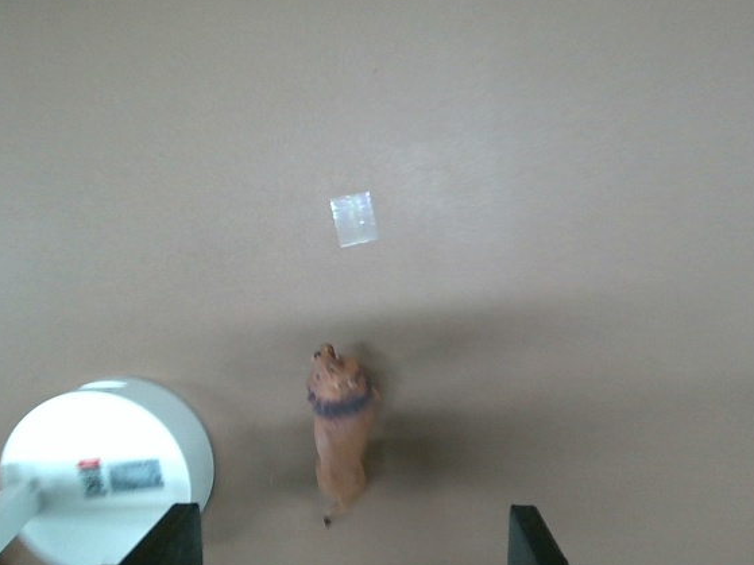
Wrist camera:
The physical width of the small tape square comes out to 2.5 centimeters.
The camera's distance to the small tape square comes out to 31.7 centimeters.
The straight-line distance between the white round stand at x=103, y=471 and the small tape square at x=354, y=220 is 21.7 centimeters.
